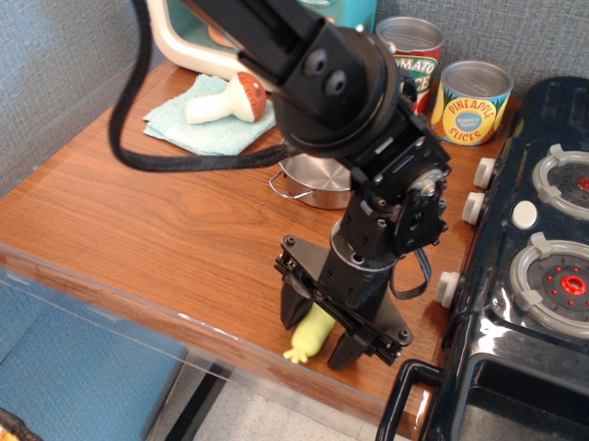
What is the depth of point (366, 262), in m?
0.305
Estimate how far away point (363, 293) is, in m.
0.331
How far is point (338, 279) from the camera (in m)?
0.332
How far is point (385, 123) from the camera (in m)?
0.196
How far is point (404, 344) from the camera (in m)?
0.331
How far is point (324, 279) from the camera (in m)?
0.342
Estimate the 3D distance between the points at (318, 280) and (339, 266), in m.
0.027
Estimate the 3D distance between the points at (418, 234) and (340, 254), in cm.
4.4
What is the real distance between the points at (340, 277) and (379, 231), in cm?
5.6
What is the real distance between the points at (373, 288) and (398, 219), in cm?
8.3
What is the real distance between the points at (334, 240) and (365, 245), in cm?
2.1
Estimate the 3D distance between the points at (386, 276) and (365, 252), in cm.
5.7
